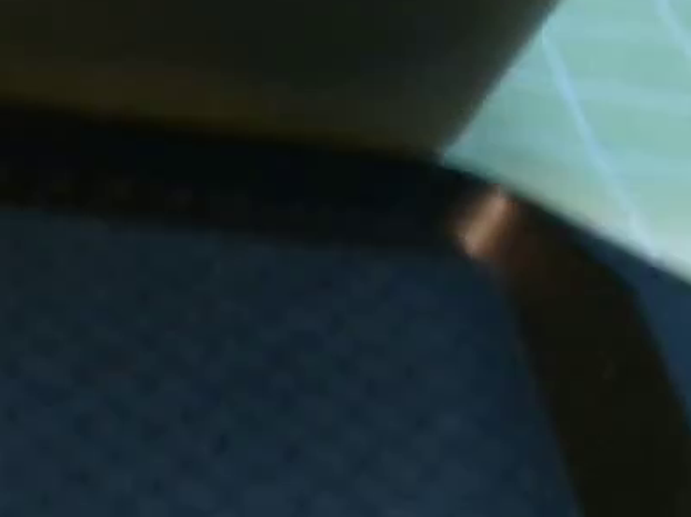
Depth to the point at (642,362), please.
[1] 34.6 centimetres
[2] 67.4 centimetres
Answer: 1
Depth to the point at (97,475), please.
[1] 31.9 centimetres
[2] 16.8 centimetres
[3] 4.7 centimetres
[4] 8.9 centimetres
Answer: 1
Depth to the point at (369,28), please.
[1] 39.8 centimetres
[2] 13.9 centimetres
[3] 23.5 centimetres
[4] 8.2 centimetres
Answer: 1
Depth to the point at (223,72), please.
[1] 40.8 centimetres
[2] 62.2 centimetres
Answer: 1
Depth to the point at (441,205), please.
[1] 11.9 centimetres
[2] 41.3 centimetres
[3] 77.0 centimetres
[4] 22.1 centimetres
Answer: 2
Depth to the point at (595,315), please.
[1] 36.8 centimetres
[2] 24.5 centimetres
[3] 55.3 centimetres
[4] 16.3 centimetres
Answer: 1
